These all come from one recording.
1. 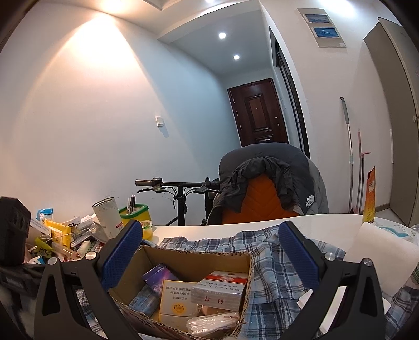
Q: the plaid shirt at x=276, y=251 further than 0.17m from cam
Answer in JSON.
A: {"value": true}
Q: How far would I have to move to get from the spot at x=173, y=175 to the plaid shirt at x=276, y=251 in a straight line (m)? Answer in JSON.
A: {"value_m": 1.28}
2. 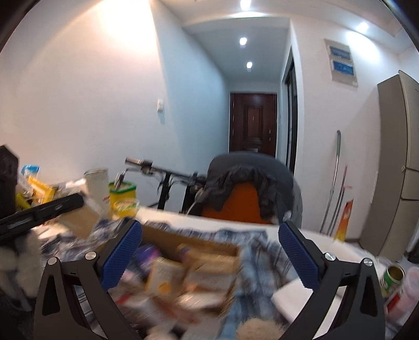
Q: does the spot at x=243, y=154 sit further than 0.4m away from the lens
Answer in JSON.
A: {"value": true}
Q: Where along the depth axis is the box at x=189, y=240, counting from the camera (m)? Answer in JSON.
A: {"value_m": 0.26}
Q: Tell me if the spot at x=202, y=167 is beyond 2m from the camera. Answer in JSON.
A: {"value": true}
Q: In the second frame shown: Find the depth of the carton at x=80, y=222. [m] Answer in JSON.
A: {"value_m": 0.14}
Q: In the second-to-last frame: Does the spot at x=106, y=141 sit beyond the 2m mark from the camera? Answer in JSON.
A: {"value": false}
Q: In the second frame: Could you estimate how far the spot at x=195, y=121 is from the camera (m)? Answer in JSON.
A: {"value_m": 2.08}
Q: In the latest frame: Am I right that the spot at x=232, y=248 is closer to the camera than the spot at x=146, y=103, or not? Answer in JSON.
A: {"value": true}
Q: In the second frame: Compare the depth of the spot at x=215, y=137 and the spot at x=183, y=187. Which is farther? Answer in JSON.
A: {"value": "spot at x=215, y=137"}
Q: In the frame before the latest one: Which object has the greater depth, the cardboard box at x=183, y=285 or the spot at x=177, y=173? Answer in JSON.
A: {"value": "spot at x=177, y=173"}
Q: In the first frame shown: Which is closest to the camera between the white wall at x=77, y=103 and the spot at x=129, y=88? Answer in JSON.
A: {"value": "white wall at x=77, y=103"}
